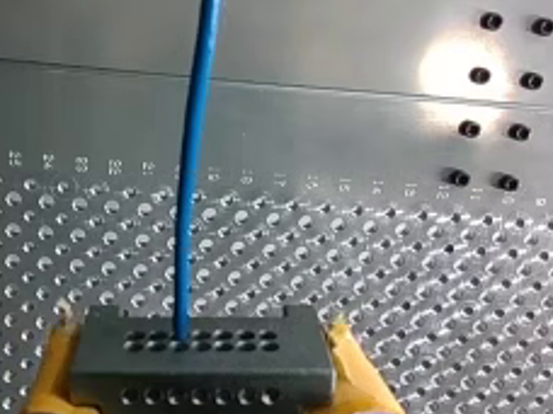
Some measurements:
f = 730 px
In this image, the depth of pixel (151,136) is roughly 429 millimetres.
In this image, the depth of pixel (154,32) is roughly 414 millimetres.
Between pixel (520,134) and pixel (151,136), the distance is 217 millimetres.
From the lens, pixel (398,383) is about 491 millimetres away.
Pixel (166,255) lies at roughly 449 millimetres from the camera.
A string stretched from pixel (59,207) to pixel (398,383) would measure 249 millimetres.
